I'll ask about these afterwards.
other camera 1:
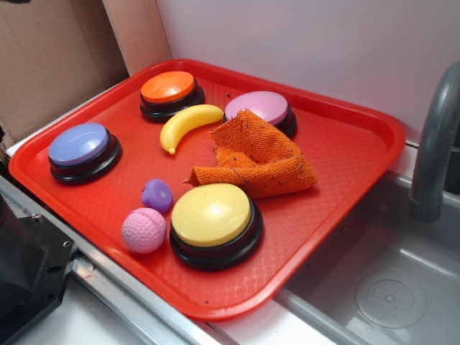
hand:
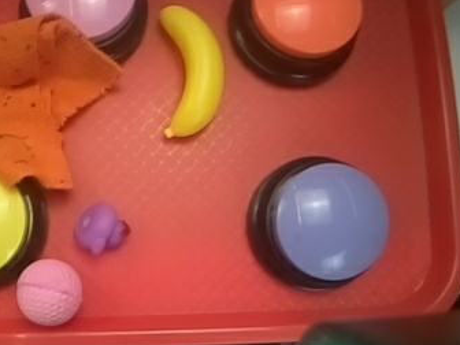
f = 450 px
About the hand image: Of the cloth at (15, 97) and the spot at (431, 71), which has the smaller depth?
the cloth at (15, 97)
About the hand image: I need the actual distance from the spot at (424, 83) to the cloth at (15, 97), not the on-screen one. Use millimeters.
276 millimetres
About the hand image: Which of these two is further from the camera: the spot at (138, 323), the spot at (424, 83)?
the spot at (424, 83)
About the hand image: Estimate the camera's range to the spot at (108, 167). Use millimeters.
289 millimetres
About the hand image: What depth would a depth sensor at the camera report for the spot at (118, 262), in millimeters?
278 millimetres
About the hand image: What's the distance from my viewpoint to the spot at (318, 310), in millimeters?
302 millimetres
